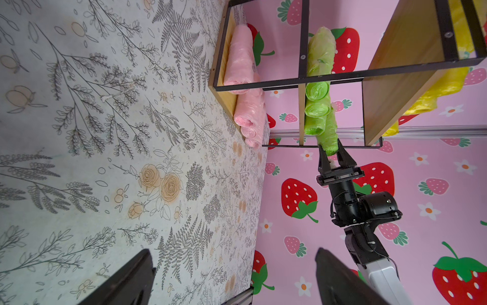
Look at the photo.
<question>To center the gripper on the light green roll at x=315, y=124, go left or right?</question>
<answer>right</answer>
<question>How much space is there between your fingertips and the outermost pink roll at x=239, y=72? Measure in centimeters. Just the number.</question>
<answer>32.4</answer>
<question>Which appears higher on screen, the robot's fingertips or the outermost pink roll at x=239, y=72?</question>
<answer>the outermost pink roll at x=239, y=72</answer>
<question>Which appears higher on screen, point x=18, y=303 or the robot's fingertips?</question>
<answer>the robot's fingertips</answer>
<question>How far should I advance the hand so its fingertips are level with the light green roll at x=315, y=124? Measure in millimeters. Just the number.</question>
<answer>346</answer>
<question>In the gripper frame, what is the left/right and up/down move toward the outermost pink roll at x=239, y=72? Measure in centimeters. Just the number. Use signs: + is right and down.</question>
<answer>[0.4, -7.7]</answer>
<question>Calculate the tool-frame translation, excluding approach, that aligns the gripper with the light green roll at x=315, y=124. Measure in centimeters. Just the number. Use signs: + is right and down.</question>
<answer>[19.2, 3.1]</answer>
